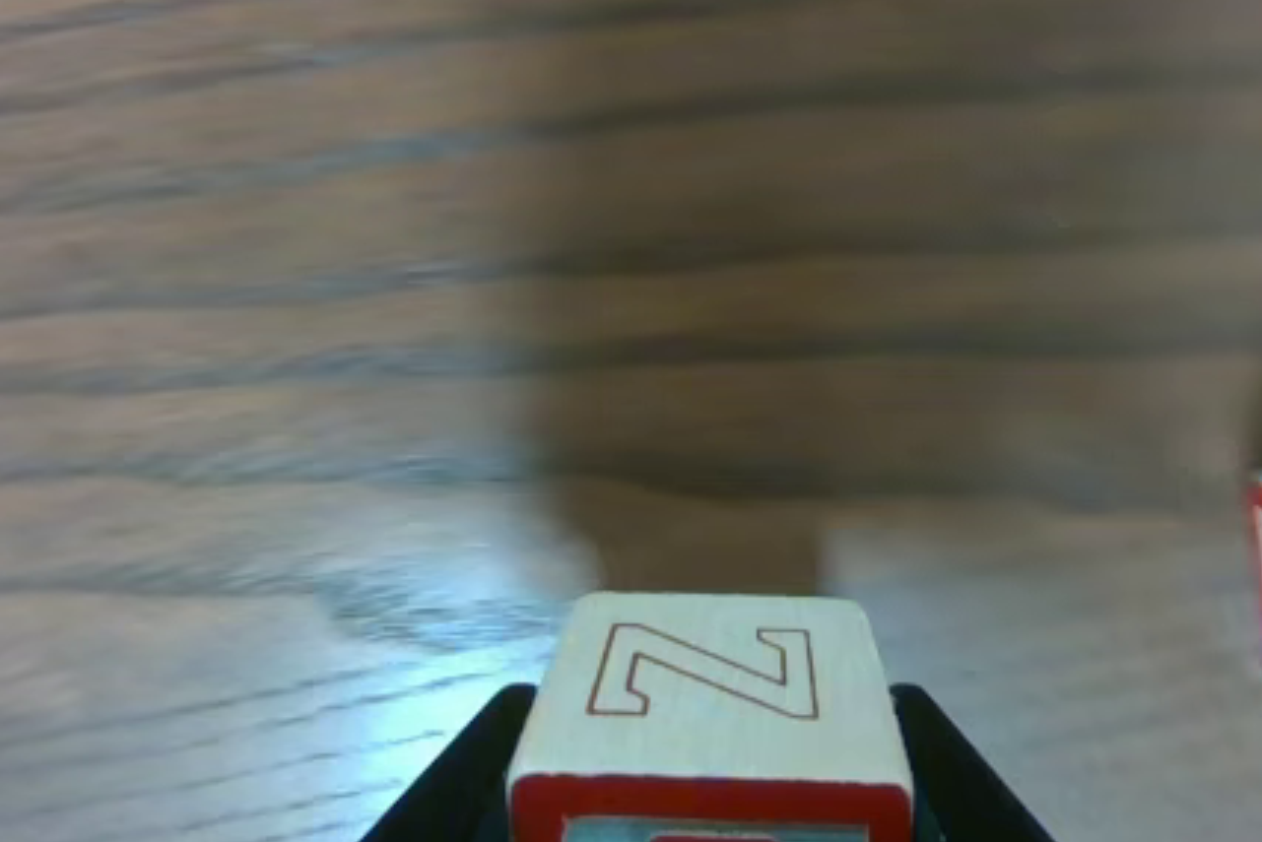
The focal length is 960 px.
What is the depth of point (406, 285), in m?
0.117
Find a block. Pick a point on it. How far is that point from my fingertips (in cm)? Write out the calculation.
Where the fingertips would meet: pixel (689, 739), depth ≈ 9.5 cm
Block: pixel (707, 772), depth ≈ 7.0 cm
Ahead = object depth - fingertip depth = 7.0 - 9.5 = -2.5 cm
Right of the fingertips ≈ 0.2 cm
Down from the fingertips ≈ -0.6 cm
Total distance = √(ahead² + right² + down²) = √((-2.5)² + 0.2² + (-0.6)²) = 2.6 cm
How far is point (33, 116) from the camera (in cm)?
11.5
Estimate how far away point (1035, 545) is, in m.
0.120
